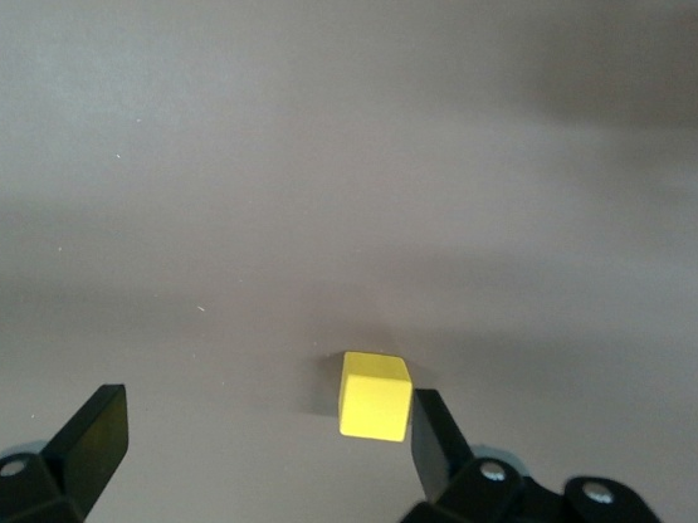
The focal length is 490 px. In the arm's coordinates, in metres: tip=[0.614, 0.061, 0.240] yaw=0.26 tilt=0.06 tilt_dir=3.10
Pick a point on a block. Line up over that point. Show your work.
Block: at (375, 395)
Where the gripper would land: (308, 266)
Gap right in the image ≈ 0.052 m
Gap up in the image ≈ -0.088 m
Image right, in the arm's axes = (cos(yaw), sin(yaw)) = (cos(0.26), sin(0.26)) = (0.966, 0.257)
Image up, in the arm's axes = (-sin(yaw), cos(yaw)) = (-0.257, 0.966)
Move = gap right × image right + gap up × image up = 0.052 × (0.966, 0.257) + (-0.088) × (-0.257, 0.966) = (0.073, -0.072) m
Goal = tip + move = (0.614, 0.061) + (0.073, -0.072) = (0.687, -0.011) m
Length of the move = √(0.073² + (-0.072)²) = 0.103 m
Already lined up (within 0.02 m)? 0.103 ≥ 0.02, so no
